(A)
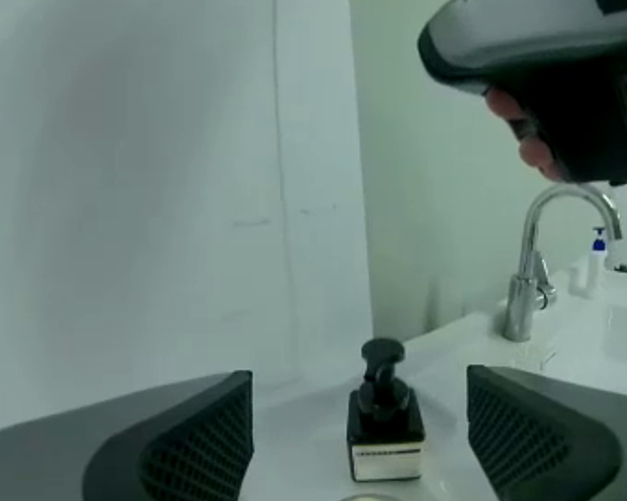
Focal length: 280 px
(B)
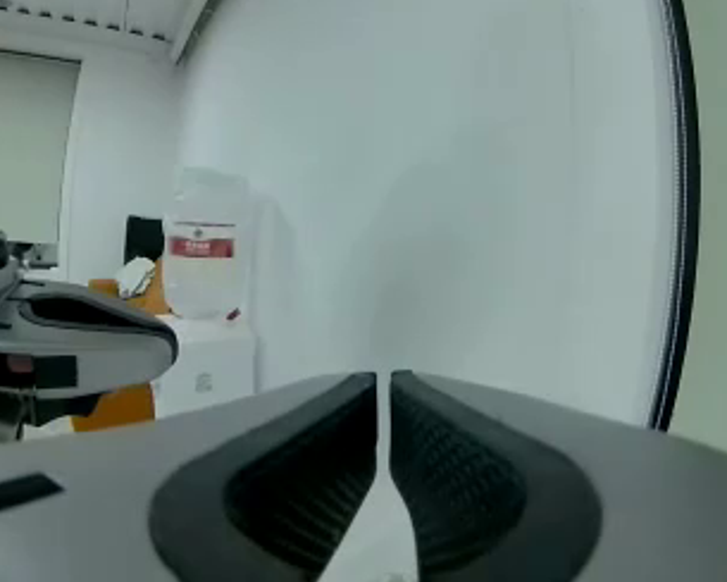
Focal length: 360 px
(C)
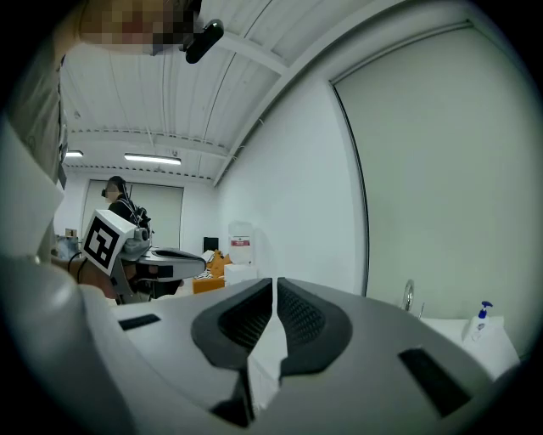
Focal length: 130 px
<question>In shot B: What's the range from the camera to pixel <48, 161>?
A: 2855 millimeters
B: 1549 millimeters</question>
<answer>A</answer>
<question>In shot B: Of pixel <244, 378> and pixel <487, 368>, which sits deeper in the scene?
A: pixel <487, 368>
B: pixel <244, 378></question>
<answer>B</answer>
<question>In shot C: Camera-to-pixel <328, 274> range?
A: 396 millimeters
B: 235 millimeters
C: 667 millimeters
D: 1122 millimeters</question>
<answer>C</answer>
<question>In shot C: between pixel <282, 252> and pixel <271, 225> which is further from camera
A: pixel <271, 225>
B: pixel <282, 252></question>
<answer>A</answer>
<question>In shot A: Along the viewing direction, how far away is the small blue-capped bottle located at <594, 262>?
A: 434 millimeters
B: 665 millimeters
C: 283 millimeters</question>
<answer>A</answer>
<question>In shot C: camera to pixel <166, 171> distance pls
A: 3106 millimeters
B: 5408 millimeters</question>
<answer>A</answer>
